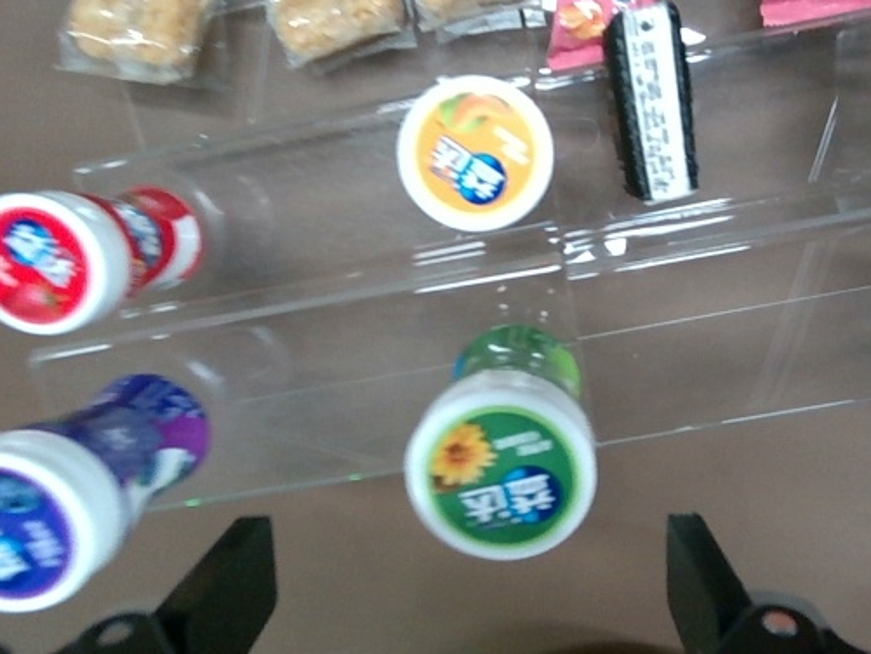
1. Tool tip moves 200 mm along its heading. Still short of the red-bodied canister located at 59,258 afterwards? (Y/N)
N
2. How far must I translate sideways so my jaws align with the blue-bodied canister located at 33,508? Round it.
From here, 14 cm to the left.
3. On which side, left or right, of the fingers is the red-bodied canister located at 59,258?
Looks like left.
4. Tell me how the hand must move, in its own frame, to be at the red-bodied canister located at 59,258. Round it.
Shift 16 cm to the left, 5 cm up and 10 cm forward.
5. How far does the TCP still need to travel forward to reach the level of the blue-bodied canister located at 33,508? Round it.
4 cm or so.
